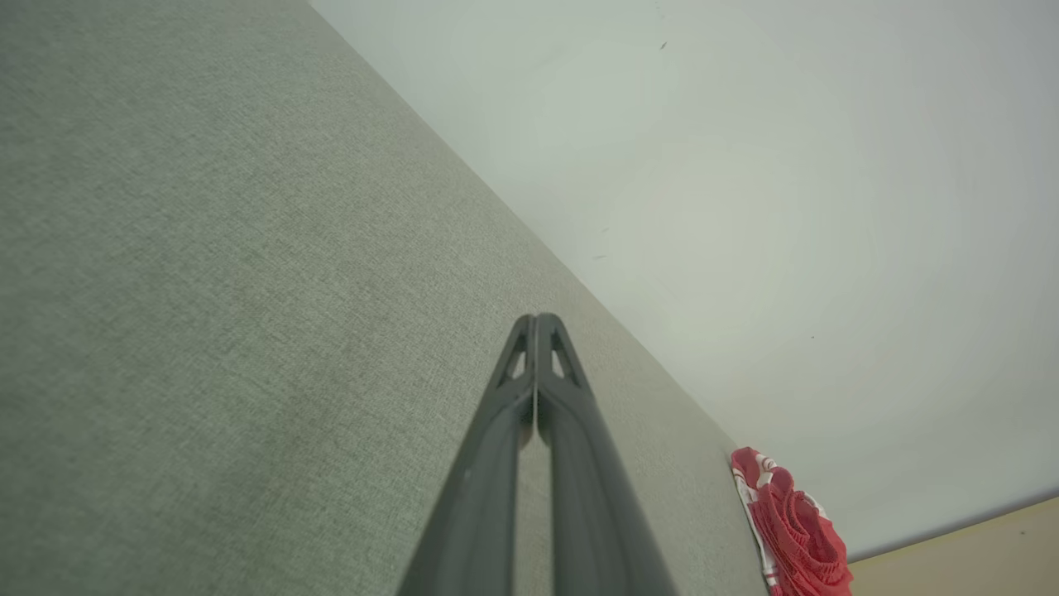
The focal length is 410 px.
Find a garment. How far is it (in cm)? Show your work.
Pixel: (790, 531)
Opposite edges: (754, 535), (823, 513)
Span in the image = sqrt((823 - 754)^2 + (535 - 513)^2) = 72 px
Actual span: about 8.8 cm
Distance = focal length * actual span / span in the image = 410 * 8.8 / 72 = 50.1 cm
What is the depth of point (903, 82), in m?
0.521
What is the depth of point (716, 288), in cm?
69.1
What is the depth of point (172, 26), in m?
0.238
